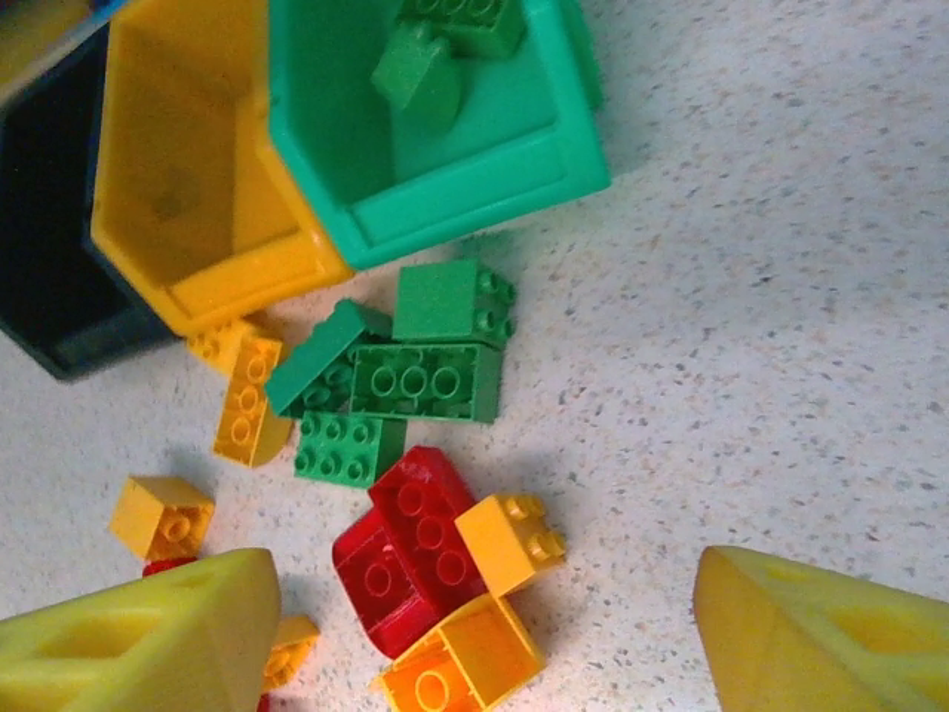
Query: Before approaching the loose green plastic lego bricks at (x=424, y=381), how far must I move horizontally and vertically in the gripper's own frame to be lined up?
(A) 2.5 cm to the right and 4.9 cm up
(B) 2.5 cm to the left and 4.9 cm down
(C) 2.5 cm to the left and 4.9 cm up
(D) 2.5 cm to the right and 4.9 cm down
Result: (B)
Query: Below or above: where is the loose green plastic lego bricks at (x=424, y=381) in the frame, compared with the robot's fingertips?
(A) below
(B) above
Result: (B)
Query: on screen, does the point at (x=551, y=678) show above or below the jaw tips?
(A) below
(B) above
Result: (A)
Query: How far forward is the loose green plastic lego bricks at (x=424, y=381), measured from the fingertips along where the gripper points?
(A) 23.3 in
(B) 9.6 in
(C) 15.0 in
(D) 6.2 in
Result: (D)
